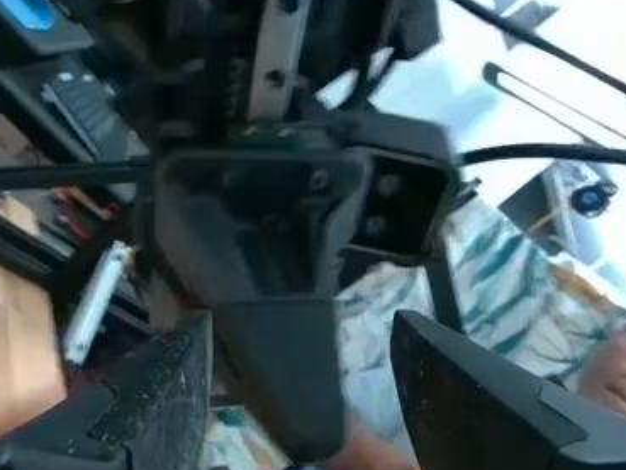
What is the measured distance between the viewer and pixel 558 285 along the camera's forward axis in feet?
7.776

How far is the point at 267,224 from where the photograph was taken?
0.147 meters

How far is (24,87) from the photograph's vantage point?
0.893 m

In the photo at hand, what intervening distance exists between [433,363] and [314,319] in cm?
4.5

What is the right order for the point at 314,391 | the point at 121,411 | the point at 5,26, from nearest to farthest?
the point at 121,411
the point at 314,391
the point at 5,26

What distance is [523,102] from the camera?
3364mm

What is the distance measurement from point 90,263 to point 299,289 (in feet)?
1.938

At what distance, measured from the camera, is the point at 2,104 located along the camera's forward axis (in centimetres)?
87.7

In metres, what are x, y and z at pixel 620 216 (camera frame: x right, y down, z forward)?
(1.718, -0.105, 3.307)

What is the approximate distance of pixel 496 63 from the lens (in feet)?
10.907

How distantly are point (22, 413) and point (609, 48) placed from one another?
3.747 metres

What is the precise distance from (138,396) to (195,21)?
113mm

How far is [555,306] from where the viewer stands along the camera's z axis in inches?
92.01

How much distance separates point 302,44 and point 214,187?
0.050m

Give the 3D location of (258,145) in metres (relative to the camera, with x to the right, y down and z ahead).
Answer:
(-0.015, -0.024, 0.146)

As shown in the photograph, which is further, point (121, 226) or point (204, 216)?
point (121, 226)

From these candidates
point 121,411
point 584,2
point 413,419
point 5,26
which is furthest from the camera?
point 584,2

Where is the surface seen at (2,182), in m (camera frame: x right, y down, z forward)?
(-0.333, -0.056, 0.553)

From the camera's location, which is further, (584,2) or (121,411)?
(584,2)

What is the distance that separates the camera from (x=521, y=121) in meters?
3.406

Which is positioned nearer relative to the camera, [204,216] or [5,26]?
[204,216]

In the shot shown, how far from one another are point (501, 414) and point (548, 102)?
11.538ft

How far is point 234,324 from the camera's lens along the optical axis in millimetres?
125
